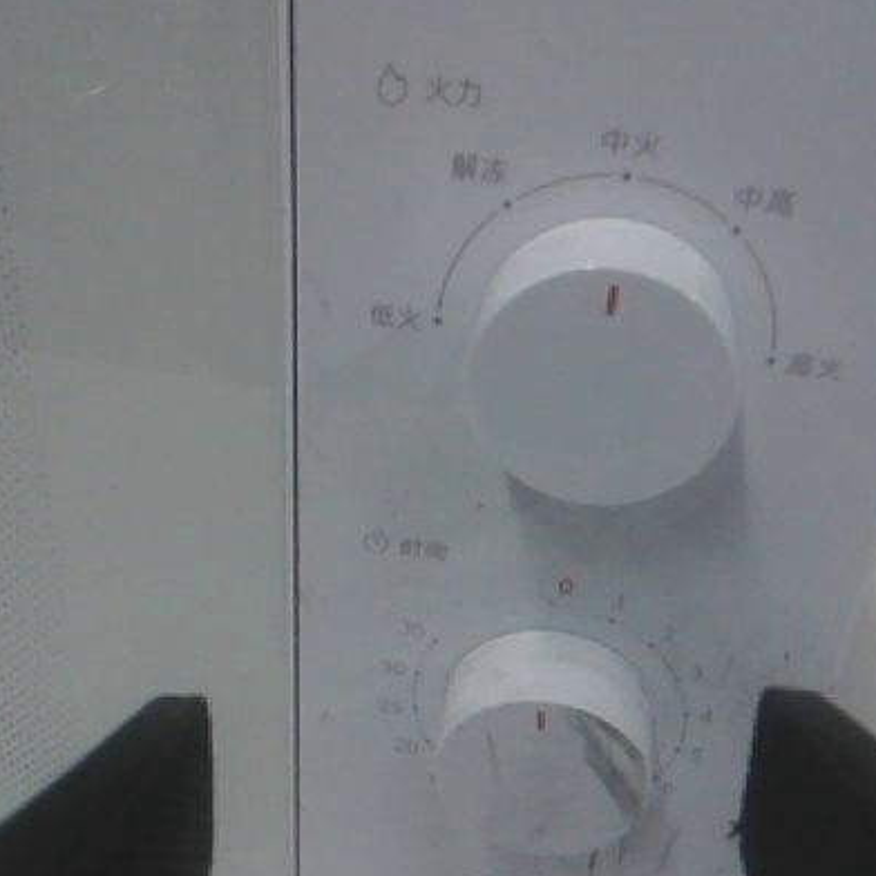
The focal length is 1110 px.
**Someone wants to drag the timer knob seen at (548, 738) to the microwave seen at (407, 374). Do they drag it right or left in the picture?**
left

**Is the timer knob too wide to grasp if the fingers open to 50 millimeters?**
no

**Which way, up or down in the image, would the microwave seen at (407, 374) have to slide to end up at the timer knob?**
down

